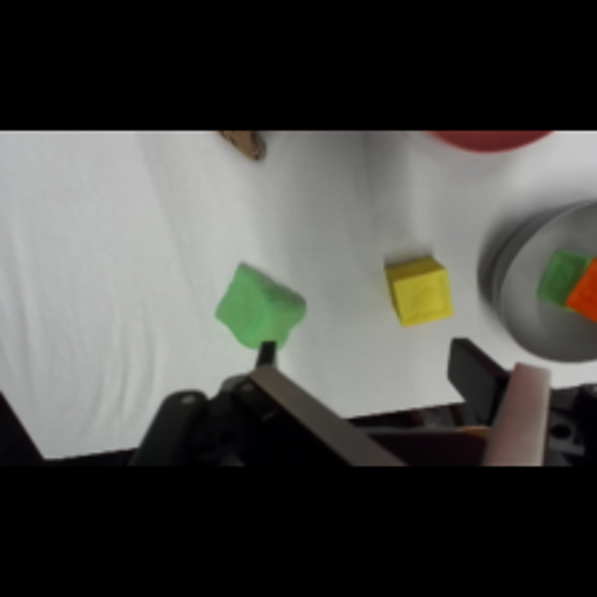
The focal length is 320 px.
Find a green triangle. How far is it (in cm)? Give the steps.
Location: (259, 307)
Edge pixels: (228, 293), (289, 330)
Size in the image = sqrt((289 - 228)**2 + (330 - 293)**2) = 71 px
Actual size ~ 8.8 cm
Depth = focal length * actual size / size in the image = 320 * 8.8 / 71 = 39.7 cm
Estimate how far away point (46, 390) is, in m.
0.483
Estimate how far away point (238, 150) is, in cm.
31.8
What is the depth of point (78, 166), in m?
0.364
